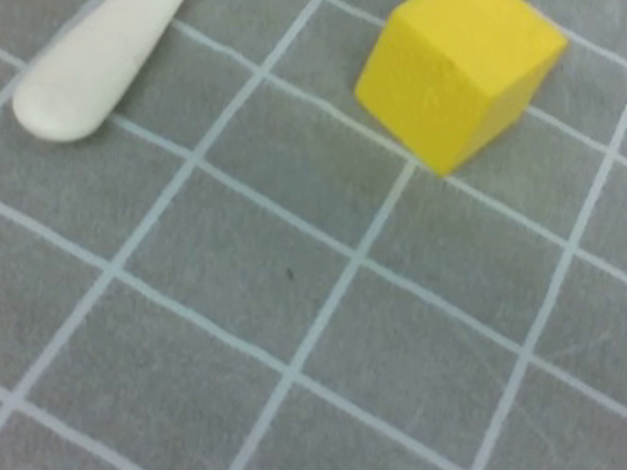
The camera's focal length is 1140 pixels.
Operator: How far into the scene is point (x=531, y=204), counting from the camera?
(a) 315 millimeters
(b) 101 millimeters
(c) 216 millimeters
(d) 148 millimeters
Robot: a
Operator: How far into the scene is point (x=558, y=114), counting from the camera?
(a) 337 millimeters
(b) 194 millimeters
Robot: a
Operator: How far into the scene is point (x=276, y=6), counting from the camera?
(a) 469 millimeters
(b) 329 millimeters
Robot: b
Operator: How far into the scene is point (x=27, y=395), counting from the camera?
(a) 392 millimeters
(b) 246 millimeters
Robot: b
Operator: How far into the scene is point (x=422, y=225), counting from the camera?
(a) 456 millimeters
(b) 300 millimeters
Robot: b
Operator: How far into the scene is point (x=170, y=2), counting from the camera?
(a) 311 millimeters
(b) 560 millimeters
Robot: a
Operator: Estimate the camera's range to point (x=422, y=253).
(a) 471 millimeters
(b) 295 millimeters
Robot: b
